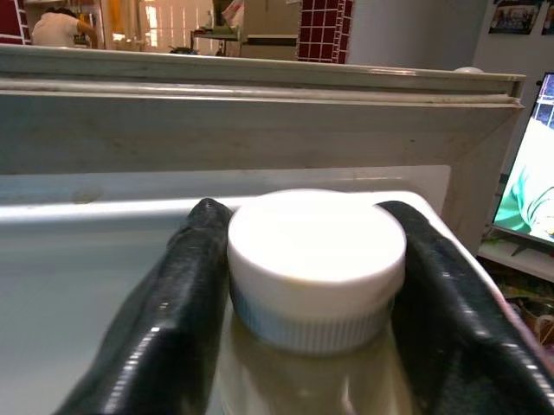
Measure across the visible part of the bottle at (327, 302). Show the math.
True size ≈ 3.2 cm
Edges: (233, 302), (391, 302)
Apparent size = 391 − 233 = 158 px
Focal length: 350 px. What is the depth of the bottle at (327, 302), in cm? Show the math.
Distance = focal length × true size ÷ apparent size = 350 × 3.2 ÷ 158 = 7.1 cm
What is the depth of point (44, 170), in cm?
12.0
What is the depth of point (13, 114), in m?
0.110
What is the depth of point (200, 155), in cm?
13.3
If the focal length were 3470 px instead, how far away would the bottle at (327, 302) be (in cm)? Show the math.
Distance = focal length × true size ÷ apparent size = 3470 × 3.2 ÷ 158 = 70.3 cm
